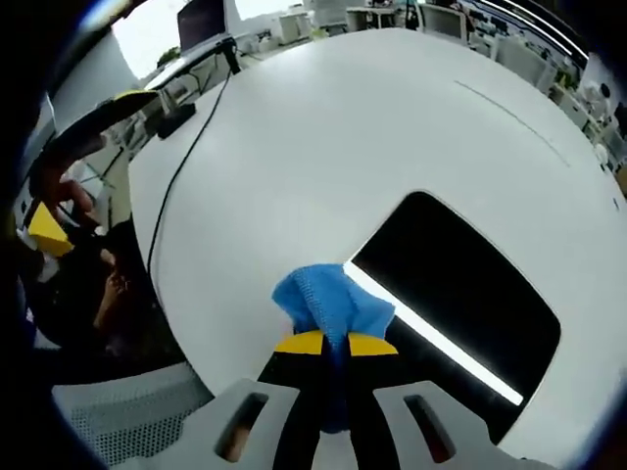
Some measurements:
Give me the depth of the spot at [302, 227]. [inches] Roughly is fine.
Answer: 7 inches
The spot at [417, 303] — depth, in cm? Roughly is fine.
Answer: 13 centimeters
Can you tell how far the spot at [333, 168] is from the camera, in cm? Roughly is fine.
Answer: 19 centimeters
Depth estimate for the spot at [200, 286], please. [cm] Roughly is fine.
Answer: 16 centimeters
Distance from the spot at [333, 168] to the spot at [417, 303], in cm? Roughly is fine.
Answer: 14 centimeters
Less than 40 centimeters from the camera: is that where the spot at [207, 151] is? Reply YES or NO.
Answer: YES
